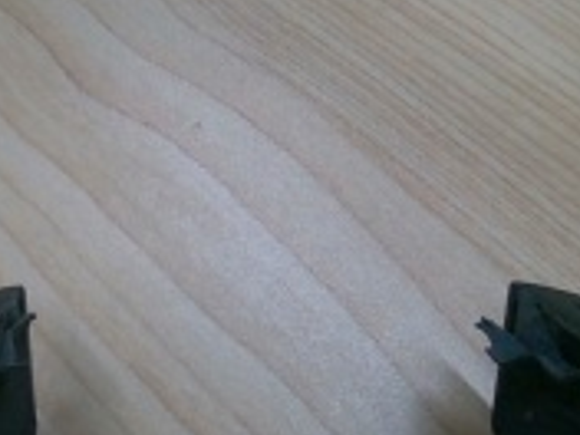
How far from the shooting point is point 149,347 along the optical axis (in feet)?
0.356

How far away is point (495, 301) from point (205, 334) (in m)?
0.047

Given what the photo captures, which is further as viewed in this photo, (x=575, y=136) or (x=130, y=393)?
(x=575, y=136)

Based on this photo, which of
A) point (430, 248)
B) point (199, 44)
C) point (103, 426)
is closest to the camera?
point (103, 426)

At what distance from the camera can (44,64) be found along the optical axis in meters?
0.141

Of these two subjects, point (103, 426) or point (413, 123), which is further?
point (413, 123)

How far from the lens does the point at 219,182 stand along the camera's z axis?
0.420 ft

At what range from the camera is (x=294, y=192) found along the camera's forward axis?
0.128m

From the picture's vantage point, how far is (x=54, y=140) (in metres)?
0.130

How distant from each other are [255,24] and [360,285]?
6.4 centimetres

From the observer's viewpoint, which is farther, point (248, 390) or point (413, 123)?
point (413, 123)

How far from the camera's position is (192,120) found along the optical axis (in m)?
0.136

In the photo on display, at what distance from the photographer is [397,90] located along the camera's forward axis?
0.145 meters

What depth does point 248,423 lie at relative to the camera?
0.103m

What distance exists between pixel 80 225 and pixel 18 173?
0.017 meters

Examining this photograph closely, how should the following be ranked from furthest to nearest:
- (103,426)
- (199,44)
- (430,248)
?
(199,44), (430,248), (103,426)

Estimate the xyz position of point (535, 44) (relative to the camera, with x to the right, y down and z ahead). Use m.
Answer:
(0.049, -0.035, 0.156)

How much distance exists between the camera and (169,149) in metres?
0.131

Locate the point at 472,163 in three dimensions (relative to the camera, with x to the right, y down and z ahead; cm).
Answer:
(3.3, -1.0, 13.6)

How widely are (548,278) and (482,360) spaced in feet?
0.066

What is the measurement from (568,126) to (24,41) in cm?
10.8

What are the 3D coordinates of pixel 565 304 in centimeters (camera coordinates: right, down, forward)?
(3.1, 1.0, 8.6)

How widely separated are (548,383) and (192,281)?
57 mm
